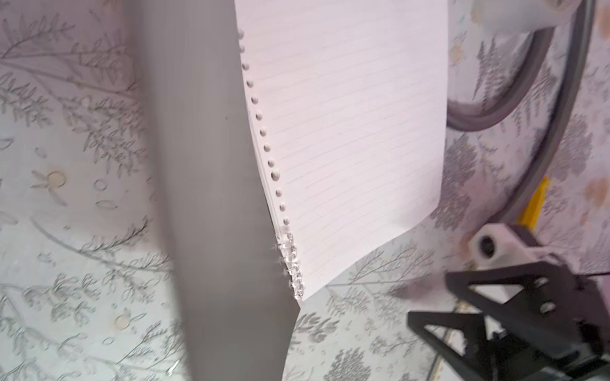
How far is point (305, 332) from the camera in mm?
285

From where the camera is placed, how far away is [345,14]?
0.264 m

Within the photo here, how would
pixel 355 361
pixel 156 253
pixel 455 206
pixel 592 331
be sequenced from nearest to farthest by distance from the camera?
pixel 156 253 < pixel 592 331 < pixel 355 361 < pixel 455 206

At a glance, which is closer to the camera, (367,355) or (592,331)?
(592,331)

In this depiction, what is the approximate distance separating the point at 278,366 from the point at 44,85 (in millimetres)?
241

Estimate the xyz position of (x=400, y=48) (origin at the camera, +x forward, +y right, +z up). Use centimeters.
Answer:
(30.3, 7.2, 10.4)

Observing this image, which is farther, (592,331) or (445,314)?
(445,314)

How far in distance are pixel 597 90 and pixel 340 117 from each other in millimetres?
439

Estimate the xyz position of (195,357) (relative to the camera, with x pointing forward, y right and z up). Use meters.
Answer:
(0.227, -0.077, -0.110)

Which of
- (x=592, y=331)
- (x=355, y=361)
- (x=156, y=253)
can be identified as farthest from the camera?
(x=355, y=361)

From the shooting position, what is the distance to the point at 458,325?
0.332 metres

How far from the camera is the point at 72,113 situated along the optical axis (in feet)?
0.555

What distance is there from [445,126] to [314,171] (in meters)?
0.154

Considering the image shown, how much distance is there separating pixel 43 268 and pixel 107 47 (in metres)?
0.118

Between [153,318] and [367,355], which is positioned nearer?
[153,318]

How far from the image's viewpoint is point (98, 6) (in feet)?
0.567

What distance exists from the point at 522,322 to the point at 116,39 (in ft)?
1.036

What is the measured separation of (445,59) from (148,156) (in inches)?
10.67

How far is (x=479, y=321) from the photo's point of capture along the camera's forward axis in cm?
32.7

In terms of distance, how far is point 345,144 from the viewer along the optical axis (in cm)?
27.9

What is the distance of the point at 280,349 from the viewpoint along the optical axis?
0.888 feet

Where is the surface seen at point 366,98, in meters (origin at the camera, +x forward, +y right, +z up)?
(0.286, 0.044, 0.065)

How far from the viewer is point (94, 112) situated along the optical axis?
176mm
